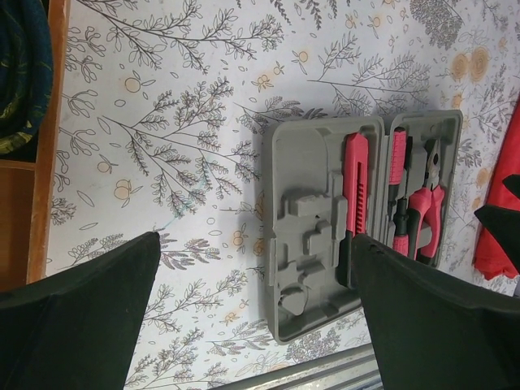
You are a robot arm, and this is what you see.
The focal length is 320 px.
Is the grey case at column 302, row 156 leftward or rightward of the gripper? right
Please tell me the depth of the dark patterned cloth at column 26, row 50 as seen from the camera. 12.8 centimeters
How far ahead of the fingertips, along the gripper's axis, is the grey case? 12.0 centimeters
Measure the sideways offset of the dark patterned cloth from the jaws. left: 9.3 centimeters
